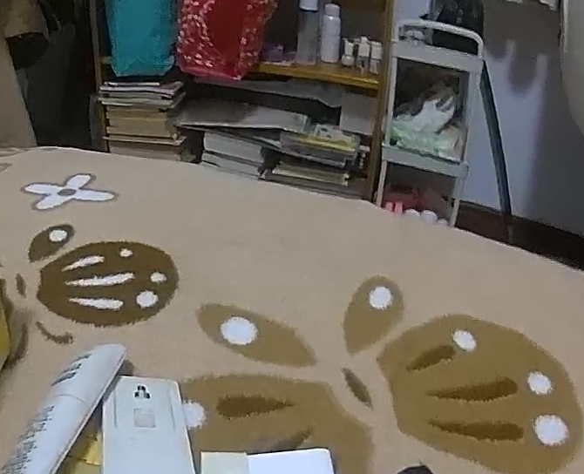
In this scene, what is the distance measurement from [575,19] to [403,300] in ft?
2.79

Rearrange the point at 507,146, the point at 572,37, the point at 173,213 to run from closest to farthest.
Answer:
the point at 173,213 → the point at 572,37 → the point at 507,146

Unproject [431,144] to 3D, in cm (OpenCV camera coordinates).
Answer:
(30.6, -20.2, 112.5)

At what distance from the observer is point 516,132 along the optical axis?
52.73 inches

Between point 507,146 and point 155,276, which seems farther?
point 507,146

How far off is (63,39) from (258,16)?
566mm

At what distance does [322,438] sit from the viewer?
312mm

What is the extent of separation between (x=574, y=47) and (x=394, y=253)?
0.77 m

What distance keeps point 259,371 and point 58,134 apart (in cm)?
118.3

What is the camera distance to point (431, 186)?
1366 millimetres

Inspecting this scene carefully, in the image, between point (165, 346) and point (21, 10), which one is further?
point (21, 10)

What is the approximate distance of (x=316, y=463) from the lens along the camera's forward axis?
0.882 feet

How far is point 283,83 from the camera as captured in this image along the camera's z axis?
1205 millimetres

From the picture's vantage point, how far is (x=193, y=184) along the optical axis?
0.59 metres

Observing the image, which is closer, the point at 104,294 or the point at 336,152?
the point at 104,294

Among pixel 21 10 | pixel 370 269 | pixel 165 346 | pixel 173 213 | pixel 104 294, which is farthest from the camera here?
pixel 21 10

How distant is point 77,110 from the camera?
1293mm

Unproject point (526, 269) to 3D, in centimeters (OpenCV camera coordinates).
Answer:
(24.8, 2.5, 52.6)

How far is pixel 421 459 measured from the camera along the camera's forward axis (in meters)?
0.30

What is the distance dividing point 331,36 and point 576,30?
1.818 ft

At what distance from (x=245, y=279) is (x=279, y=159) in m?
0.88

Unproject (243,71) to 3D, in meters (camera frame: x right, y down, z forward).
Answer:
(-0.088, -0.350, 1.097)

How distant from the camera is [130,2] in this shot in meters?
1.05
